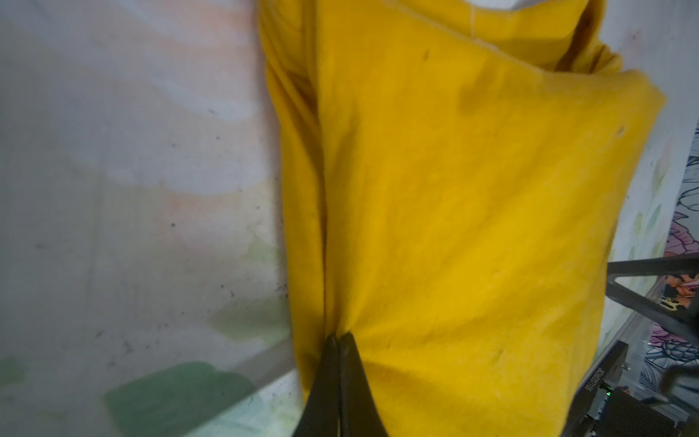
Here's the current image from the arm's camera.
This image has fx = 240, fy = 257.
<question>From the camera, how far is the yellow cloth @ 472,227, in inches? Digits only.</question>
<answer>3.7</answer>
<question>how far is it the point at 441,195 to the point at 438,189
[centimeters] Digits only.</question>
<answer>0.3</answer>
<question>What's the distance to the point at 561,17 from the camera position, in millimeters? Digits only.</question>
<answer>109</answer>
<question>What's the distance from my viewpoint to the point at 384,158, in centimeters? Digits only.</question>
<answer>7.9</answer>
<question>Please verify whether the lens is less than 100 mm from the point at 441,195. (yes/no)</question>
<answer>Yes.</answer>
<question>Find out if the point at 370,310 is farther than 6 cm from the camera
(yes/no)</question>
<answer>Yes.</answer>
